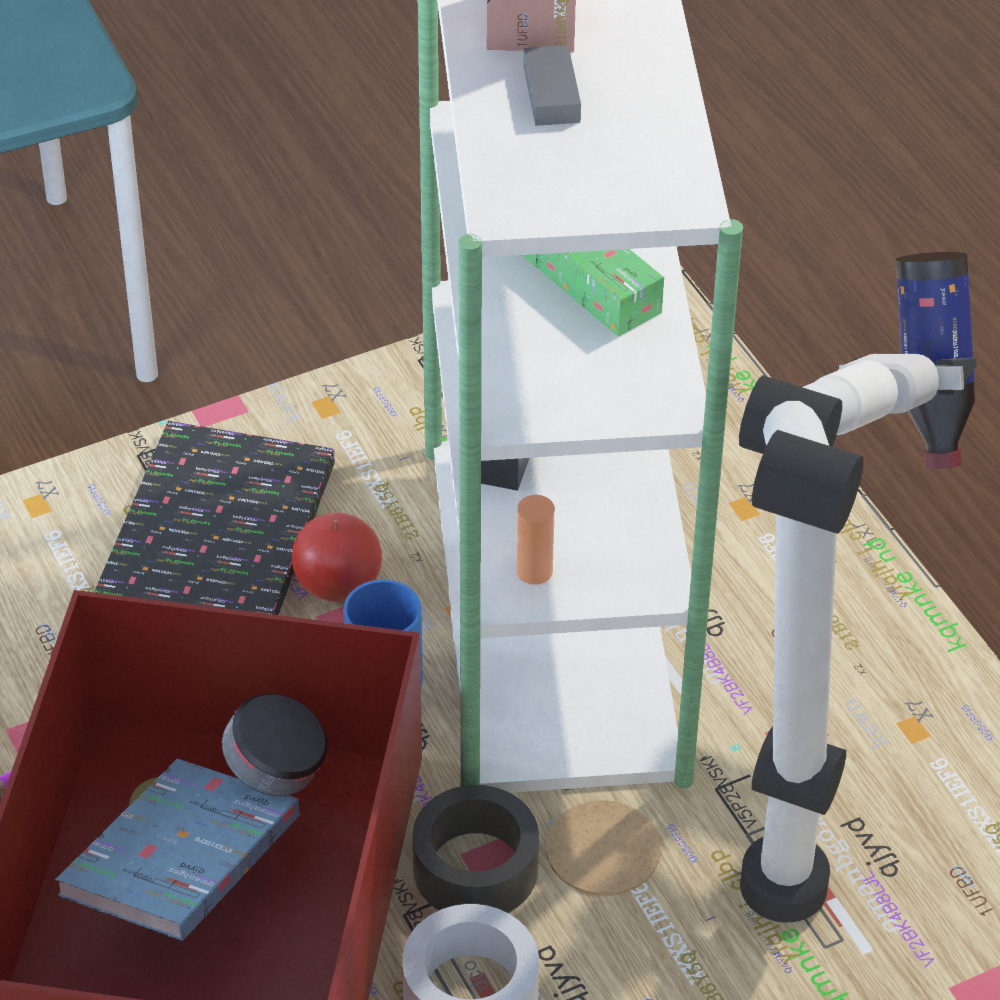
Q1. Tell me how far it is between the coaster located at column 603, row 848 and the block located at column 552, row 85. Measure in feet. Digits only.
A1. 2.3

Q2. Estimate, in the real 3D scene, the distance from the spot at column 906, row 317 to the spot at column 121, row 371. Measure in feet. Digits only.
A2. 5.4

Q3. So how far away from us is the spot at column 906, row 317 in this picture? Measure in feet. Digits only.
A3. 7.8

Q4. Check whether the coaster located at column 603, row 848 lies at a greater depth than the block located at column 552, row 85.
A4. yes

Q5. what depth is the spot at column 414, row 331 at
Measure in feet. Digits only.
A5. 12.6

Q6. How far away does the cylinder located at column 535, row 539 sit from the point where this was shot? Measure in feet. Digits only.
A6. 7.8

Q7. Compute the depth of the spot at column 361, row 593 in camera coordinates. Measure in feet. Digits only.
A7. 8.5

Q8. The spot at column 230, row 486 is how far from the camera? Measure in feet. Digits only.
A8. 9.1

